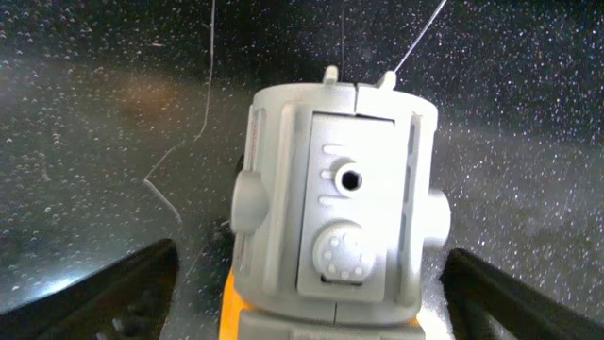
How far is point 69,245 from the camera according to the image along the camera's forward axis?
12.6cm

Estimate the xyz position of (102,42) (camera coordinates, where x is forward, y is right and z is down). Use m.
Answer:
(0.134, -0.085, -0.057)

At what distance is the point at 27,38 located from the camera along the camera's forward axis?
0.133m

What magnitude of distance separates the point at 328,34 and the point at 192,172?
3.37 inches

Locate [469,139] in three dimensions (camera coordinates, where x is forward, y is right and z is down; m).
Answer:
(0.135, 0.077, -0.014)

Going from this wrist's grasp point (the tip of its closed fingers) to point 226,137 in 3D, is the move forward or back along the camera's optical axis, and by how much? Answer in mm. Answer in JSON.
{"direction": "forward", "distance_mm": 36}

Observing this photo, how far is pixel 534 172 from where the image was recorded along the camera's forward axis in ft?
0.442

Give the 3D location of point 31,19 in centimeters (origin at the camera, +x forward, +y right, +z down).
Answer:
(13.4, -11.6, -6.7)

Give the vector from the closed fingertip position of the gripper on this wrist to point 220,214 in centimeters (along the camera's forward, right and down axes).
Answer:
(3.3, -3.2, -1.7)

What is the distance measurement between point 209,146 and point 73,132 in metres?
0.059

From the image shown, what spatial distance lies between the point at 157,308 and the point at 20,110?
11.7 centimetres

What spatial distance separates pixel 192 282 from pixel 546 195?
0.150m

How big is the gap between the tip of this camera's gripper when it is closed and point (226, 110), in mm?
78

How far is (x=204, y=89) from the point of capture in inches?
5.26

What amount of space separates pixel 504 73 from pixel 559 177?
52mm

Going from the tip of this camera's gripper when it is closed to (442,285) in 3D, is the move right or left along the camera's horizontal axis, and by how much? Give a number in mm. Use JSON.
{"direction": "right", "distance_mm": 37}

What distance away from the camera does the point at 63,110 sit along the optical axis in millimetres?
131

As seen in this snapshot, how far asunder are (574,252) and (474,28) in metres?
0.109

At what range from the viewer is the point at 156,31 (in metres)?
0.135

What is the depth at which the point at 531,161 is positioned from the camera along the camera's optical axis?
0.135 meters

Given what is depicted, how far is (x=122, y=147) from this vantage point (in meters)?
0.131

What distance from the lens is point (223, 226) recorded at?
0.129 meters
